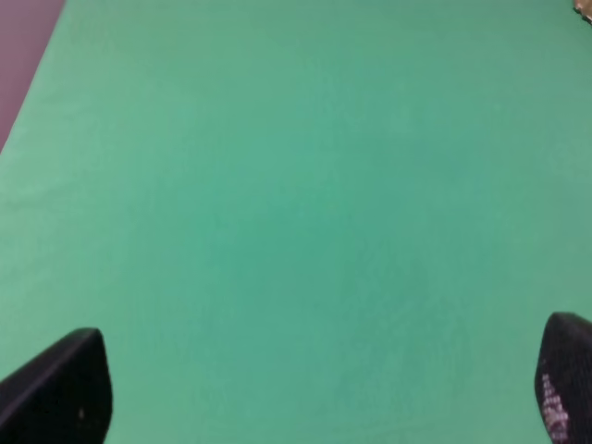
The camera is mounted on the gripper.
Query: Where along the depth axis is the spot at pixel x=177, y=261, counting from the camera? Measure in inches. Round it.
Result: 16in
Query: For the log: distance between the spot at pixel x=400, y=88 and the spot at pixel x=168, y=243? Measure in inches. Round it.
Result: 10in
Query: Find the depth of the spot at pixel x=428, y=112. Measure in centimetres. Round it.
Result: 48cm
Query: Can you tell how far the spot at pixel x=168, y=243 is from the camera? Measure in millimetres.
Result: 418mm
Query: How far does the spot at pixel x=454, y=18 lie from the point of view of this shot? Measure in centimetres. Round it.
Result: 55cm
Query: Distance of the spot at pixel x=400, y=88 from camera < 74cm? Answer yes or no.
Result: yes
